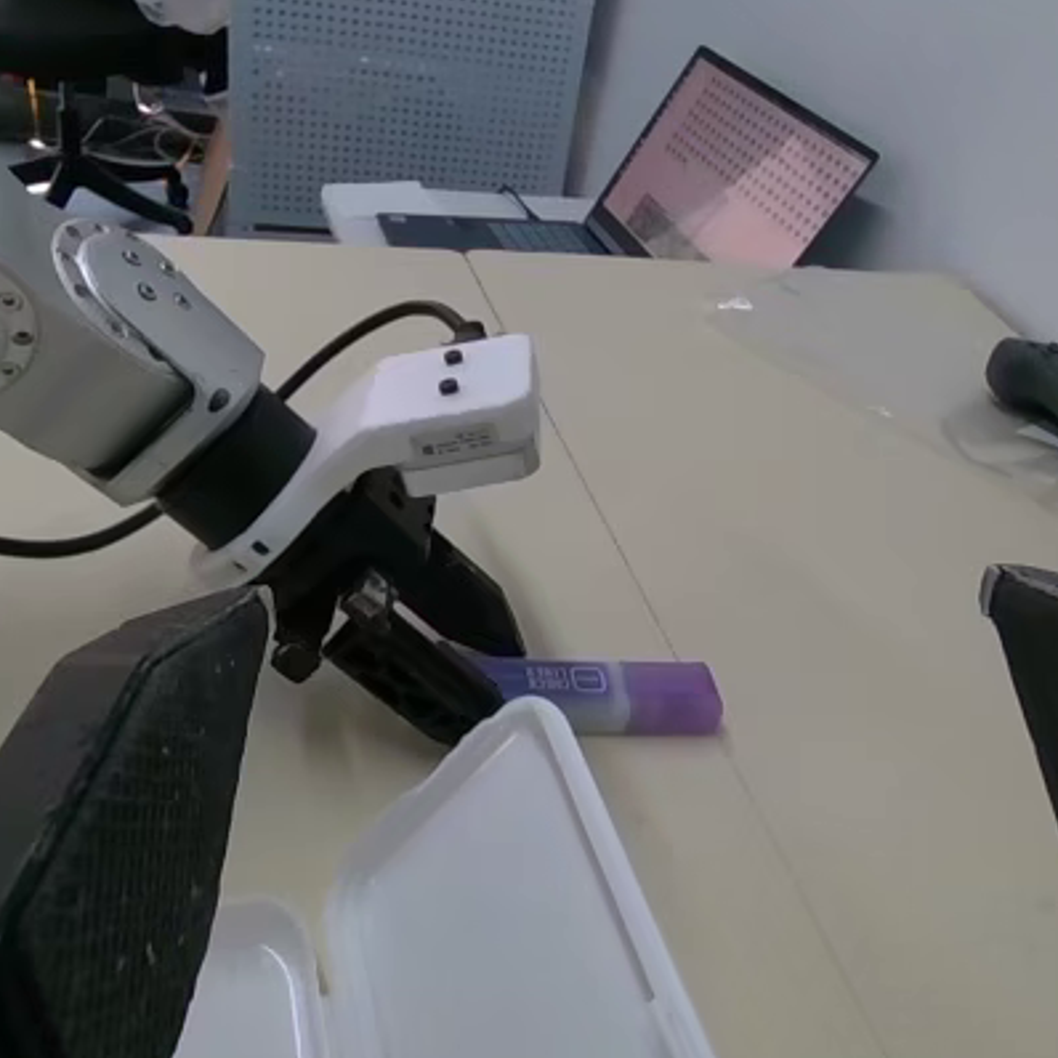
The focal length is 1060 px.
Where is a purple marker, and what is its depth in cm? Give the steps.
Position in the image: (641, 700)
Endpoints: (593, 735), (596, 663)
Size in the image = sqrt((596 - 593)^2 + (735 - 663)^2) = 72 px
Physical size: about 2.5 cm
Depth = focal length * physical size / size in the image = 1060 * 2.5 / 72 = 36.8 cm
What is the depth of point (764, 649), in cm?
42.0
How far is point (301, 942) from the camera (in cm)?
28.4
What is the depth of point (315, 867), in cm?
30.2
